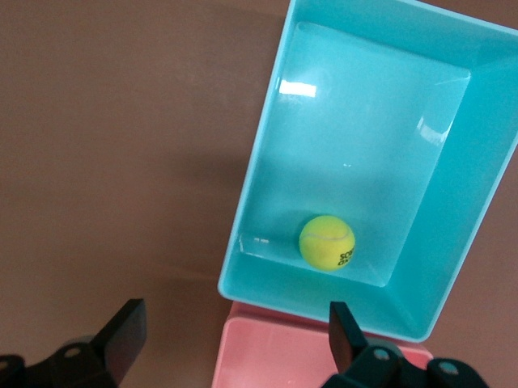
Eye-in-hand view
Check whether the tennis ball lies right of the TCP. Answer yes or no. yes
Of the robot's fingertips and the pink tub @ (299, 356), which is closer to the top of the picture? the robot's fingertips
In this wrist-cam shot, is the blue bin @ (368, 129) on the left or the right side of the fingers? right
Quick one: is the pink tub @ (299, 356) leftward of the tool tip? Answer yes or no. no
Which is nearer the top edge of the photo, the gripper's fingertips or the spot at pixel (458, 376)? the gripper's fingertips
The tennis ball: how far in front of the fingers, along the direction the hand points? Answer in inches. 7.7 inches
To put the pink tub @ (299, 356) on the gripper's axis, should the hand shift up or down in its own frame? down
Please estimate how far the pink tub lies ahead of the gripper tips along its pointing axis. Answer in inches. 10.8 inches
